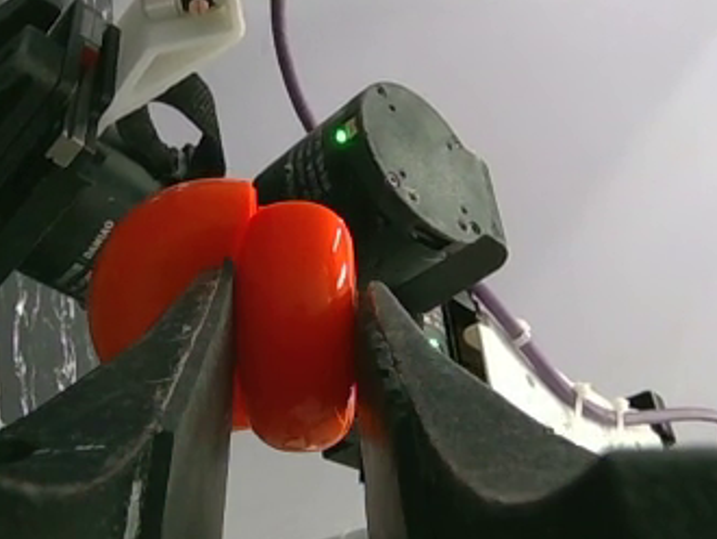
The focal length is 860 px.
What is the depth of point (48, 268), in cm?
26.1
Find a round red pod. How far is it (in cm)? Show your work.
Position in the image: (298, 298)
Endpoints: (295, 203), (295, 450)
Size in pixels = 450 - 203 = 247 px
Physical size ≈ 4.0 cm
Distance = focal length * physical size / size in pixels = 860 * 4.0 / 247 = 13.9 cm
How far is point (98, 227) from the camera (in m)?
0.259
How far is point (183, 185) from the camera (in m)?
0.157
